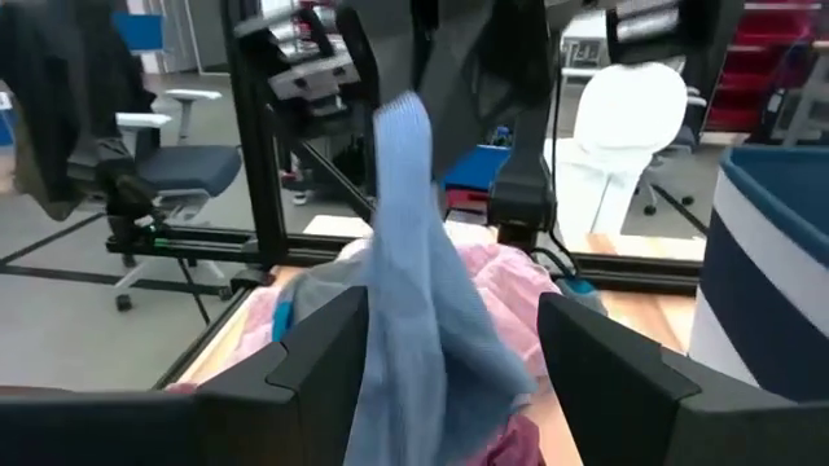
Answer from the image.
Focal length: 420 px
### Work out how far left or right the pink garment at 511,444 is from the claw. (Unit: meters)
Right by 0.06 m.

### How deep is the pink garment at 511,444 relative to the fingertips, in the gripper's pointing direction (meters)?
0.16 m.

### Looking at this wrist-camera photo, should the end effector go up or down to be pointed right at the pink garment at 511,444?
Down.

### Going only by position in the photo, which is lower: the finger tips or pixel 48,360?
Pixel 48,360.

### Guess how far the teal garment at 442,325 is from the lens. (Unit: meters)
0.11 m.

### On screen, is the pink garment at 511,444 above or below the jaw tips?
Below.

